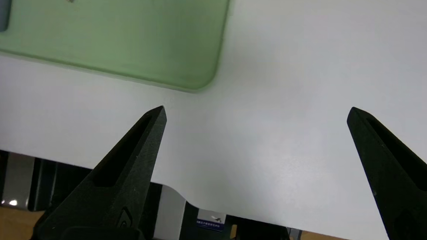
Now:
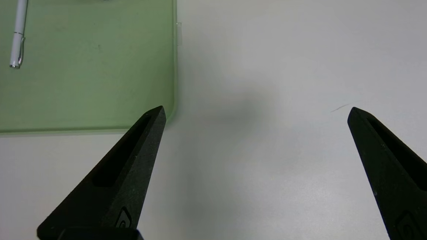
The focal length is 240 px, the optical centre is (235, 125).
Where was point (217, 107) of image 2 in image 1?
[252, 84]
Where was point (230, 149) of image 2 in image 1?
[255, 123]
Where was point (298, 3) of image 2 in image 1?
[349, 5]
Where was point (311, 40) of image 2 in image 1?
[350, 43]
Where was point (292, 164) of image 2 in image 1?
[304, 147]
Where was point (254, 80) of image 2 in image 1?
[290, 67]
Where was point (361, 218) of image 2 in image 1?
[346, 201]
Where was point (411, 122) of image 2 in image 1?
[411, 135]
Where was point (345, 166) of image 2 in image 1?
[346, 159]
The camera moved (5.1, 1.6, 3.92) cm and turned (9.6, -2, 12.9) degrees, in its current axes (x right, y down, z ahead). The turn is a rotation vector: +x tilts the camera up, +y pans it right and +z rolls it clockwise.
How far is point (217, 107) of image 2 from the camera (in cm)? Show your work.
Same point in image 1: (252, 84)
Lens distortion: small
With the camera's turn undone = (252, 84) rotated by (-9.6, 2, -12.9) degrees = (255, 121)
Disparity in x = 255 − 217 = 38 px
Pixels from centre = 255 − 235 = 20 px
Depth = (focal length × move right − pixels from centre × move ahead) ÷ disparity = (240 × 5.1 − 20 × 3.92) ÷ 38 = (1224 − 78.4) ÷ 38 = 1145.6 ÷ 38 = 30.1 cm
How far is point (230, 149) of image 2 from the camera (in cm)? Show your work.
Same point in image 1: (255, 123)
Lens distortion: small
With the camera's turn undone = (255, 123) rotated by (-9.6, 2, -12.9) degrees = (267, 158)
Disparity in x = 267 − 230 = 37 px
Pixels from centre = 267 − 235 = 32 px
Depth = (focal length × move right − pixels from centre × move ahead) ÷ disparity = (240 × 5.1 − 32 × 3.92) ÷ 37 = (1224 − 125.44) ÷ 37 = 1098.56 ÷ 37 = 29.7 cm
